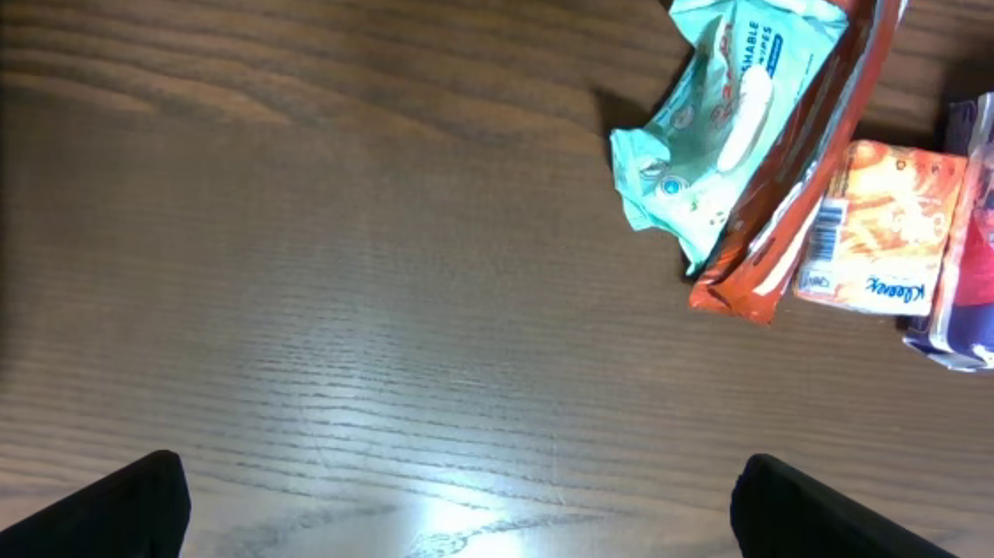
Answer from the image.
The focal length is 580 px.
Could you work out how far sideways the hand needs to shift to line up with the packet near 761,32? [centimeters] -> The sideways correction needed to align the end effector with the packet near 761,32 is 12.1 centimeters to the right.
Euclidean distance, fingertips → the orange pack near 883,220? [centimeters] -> Distance from the fingertips to the orange pack near 883,220: 25.2 centimeters.
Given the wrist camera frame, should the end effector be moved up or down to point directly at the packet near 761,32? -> To face the packet near 761,32 head-on, the arm should shift in its camera frame up.
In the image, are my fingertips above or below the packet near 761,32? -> The fingertips appear below the packet near 761,32 in the image.
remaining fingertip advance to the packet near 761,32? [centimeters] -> The along-axis distance from the fingertips to the packet near 761,32 works out to 17.7 centimeters.
